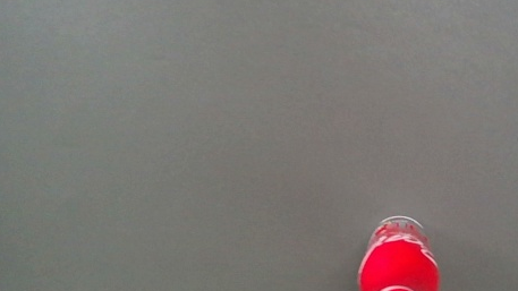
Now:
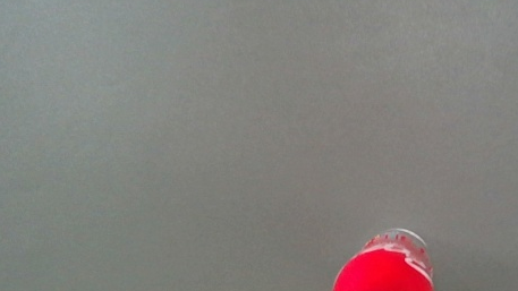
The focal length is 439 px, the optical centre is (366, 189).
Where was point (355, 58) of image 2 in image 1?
[383, 64]
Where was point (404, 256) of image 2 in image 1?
[419, 247]
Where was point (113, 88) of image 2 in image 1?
[158, 63]
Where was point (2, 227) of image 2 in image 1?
[43, 178]
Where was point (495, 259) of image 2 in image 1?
[481, 251]
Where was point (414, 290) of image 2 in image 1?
[427, 276]
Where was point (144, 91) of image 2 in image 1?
[187, 69]
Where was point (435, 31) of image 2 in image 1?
[455, 49]
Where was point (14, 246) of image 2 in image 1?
[53, 196]
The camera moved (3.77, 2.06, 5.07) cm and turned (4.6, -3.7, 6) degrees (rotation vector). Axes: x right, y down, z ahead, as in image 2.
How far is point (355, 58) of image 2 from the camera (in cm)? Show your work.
In image 1: (383, 64)
Lens distortion: small
Corrected for the turn = (383, 64) rotated by (-4.6, 3.7, -6) degrees = (400, 98)
Shift in x = 400 - 355 = 45 px
Pixels from centre = 400 - 366 = 34 px
Depth = (focal length * move right - pixels from centre * move ahead) / shift = (439 * 3.77 - 34 * 5.07) / 45 = (1655.03 - 172.38) / 45 = 1482.65 / 45 = 32.9 cm
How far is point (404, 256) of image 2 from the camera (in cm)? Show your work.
In image 1: (419, 247)
Lens distortion: small
Corrected for the turn = (419, 247) rotated by (-4.6, 3.7, -6) degrees = (457, 277)
Shift in x = 457 - 404 = 53 px
Pixels from centre = 457 - 366 = 91 px
Depth = (focal length * move right - pixels from centre * move ahead) / shift = (439 * 3.77 - 91 * 5.07) / 53 = (1655.03 - 461.37) / 53 = 1193.66 / 53 = 22.5 cm
